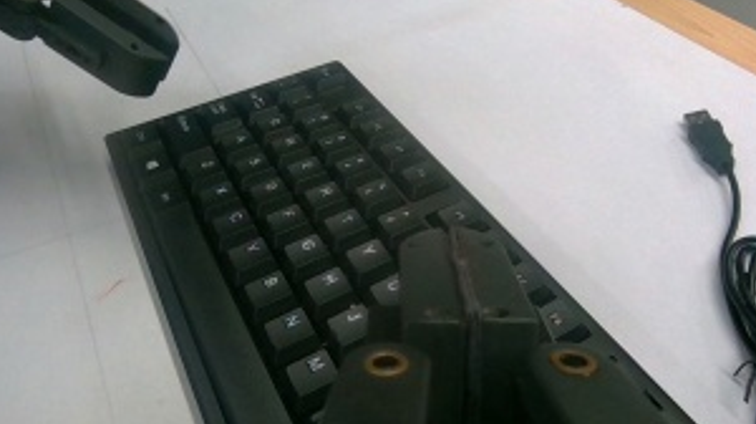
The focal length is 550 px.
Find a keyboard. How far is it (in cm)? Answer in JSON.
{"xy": [280, 182], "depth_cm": 23.1}
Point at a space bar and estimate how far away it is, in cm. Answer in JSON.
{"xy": [250, 405], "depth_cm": 16.7}
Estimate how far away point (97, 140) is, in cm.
28.2
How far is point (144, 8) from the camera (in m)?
0.217
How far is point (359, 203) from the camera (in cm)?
22.5
